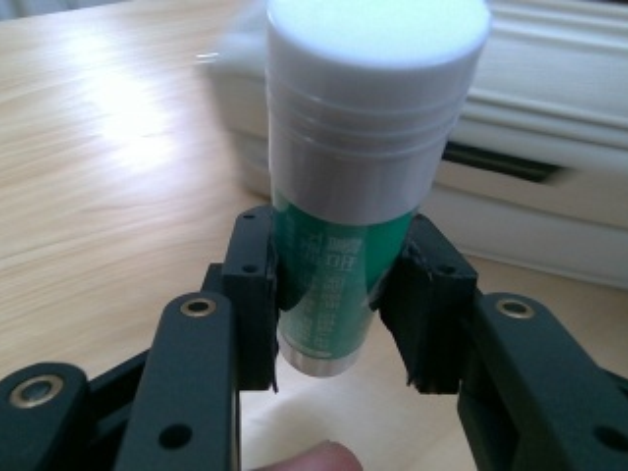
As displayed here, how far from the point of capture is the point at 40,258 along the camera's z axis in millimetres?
183

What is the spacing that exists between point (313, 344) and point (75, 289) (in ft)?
0.406

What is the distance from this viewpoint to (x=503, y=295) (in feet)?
0.256

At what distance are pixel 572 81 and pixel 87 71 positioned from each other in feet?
0.962

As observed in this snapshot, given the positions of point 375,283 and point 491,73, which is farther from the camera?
point 491,73

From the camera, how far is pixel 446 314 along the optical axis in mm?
80

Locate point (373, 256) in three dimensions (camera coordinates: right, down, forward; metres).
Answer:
(0.011, 0.004, 0.079)

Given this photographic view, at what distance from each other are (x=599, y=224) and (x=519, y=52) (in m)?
0.089

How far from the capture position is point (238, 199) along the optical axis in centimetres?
22.0

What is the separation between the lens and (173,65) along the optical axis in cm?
30.4

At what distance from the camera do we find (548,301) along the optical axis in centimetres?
19.9

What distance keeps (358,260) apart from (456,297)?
0.063 feet

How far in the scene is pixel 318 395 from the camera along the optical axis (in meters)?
0.158

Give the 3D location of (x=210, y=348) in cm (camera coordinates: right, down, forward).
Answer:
(-1.5, 1.7, 6.3)

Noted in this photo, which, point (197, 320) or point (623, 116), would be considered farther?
point (623, 116)

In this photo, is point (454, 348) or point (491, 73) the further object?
point (491, 73)

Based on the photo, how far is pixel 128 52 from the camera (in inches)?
12.22

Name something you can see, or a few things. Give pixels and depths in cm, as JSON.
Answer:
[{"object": "glue stick", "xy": [362, 167], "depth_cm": 6.0}]
